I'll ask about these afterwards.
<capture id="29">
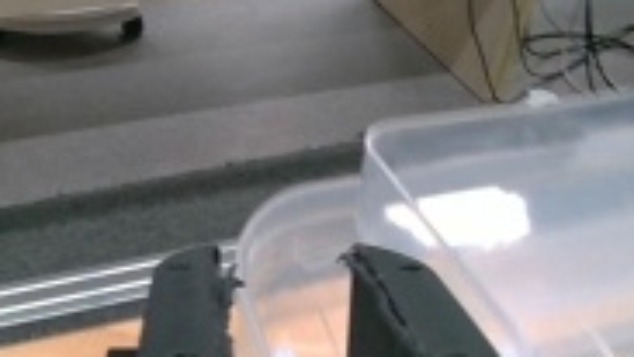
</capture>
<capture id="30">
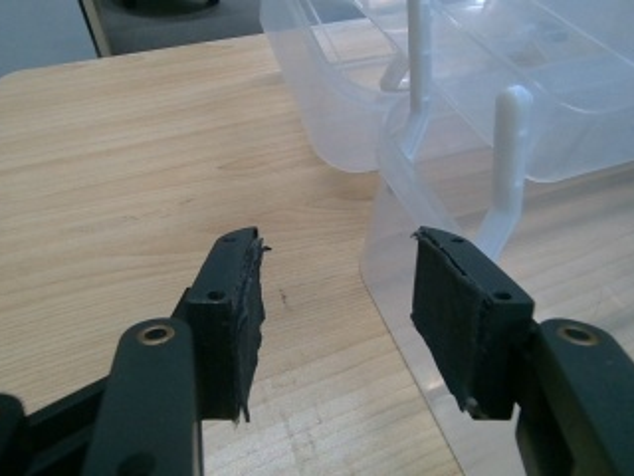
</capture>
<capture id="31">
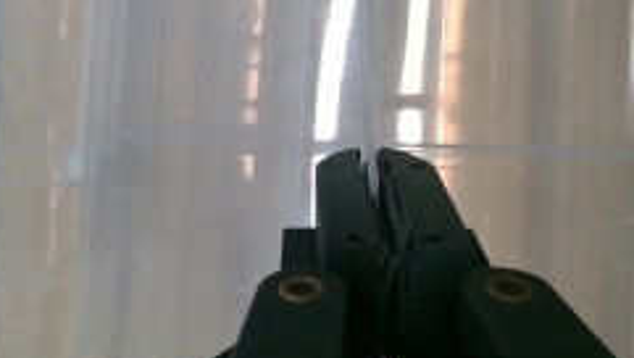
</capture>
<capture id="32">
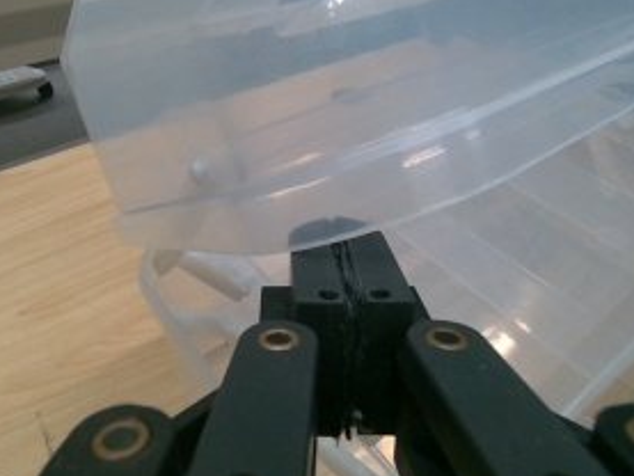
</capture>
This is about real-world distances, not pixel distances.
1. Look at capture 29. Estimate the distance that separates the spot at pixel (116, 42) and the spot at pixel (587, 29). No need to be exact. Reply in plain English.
Best guess: 1.1 m.
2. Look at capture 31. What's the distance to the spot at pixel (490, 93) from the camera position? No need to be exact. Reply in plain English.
I'd say 0.3 m.
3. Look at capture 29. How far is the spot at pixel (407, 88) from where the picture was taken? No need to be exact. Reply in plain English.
That's 1.8 m.
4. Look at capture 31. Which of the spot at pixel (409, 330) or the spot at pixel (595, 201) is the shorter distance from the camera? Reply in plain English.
It looks like the spot at pixel (409, 330) is nearer.
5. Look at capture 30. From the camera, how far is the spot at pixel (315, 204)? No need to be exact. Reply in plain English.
The camera is 0.3 m from the spot at pixel (315, 204).
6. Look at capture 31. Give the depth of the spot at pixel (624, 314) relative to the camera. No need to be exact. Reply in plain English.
0.3 m or so.
